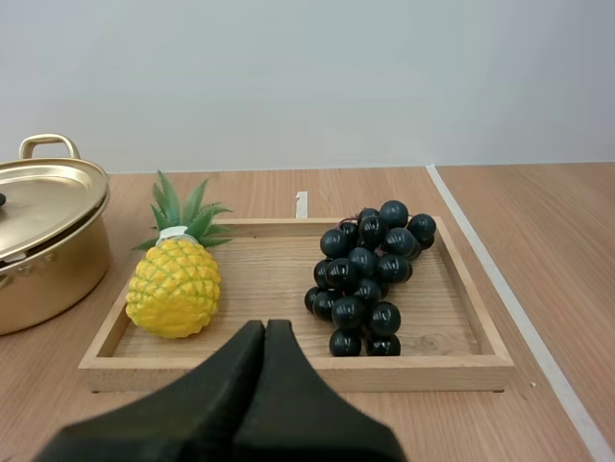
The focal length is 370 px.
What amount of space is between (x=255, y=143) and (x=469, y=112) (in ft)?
0.86

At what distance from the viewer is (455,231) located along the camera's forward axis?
0.37m

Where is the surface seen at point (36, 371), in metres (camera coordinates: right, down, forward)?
(-0.185, 0.092, 0.250)

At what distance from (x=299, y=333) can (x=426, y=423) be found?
0.10m

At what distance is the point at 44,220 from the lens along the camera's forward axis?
26.9 centimetres

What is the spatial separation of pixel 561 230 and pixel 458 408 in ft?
0.78

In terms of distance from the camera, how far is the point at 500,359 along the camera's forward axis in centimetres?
22.1

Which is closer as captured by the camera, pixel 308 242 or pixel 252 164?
pixel 308 242

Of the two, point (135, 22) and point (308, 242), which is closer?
point (308, 242)

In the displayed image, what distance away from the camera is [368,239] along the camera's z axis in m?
0.27

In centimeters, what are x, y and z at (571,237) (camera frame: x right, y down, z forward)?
(25.1, 0.2, 35.5)

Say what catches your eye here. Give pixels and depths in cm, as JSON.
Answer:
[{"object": "toy pineapple", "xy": [174, 286], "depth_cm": 22.7}, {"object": "dark grapes", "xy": [368, 279], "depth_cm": 24.6}, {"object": "wooden tray", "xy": [274, 296], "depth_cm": 28.9}]

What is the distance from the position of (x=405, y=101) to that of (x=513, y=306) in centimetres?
26.1

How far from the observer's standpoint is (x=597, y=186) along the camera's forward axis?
431mm

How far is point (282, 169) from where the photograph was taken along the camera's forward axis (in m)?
0.49

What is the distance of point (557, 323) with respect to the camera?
0.27 metres

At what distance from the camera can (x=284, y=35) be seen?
390 millimetres

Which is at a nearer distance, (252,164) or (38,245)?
(38,245)
